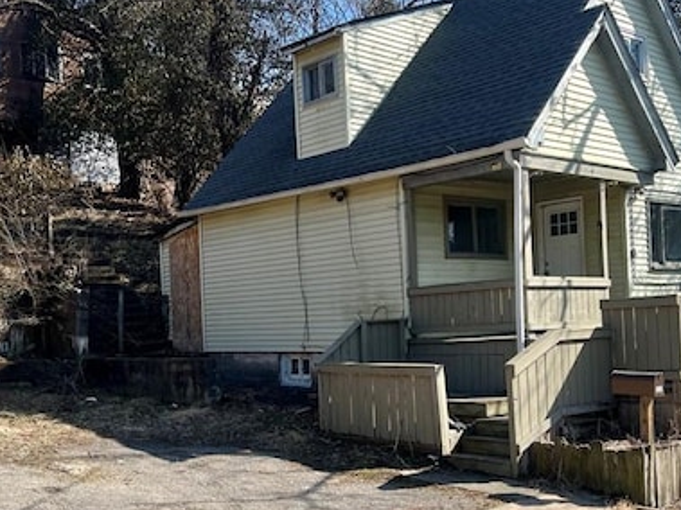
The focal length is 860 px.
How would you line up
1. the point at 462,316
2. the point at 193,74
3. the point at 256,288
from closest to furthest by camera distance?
the point at 462,316
the point at 256,288
the point at 193,74

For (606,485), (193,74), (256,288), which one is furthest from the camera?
(193,74)

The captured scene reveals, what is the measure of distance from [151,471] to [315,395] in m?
4.38

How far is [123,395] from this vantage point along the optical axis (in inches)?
631

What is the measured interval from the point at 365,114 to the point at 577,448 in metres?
7.79

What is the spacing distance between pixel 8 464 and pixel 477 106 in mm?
8123

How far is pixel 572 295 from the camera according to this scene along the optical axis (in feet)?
38.8

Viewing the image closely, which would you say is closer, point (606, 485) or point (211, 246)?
point (606, 485)

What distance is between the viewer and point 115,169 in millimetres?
31289

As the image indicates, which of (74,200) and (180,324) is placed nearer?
(180,324)

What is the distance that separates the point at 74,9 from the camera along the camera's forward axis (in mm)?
27096

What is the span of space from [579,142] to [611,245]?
94.1 inches

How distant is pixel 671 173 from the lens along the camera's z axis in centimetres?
1560

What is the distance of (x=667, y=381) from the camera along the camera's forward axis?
1011 cm

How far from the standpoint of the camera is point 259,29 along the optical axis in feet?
85.4

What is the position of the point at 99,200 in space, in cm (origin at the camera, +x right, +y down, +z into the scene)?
(-763, -171, 2801)

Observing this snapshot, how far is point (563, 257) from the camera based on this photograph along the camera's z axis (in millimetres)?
15125

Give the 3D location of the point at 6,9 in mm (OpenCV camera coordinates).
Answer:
(-10887, -7969, 29400)

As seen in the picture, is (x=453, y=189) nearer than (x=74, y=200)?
Yes

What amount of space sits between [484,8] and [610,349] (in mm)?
8139

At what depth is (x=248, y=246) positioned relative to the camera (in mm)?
16531

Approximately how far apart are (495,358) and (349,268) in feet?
11.5

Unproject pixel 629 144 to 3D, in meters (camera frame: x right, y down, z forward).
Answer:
(4.71, -1.79, 13.90)
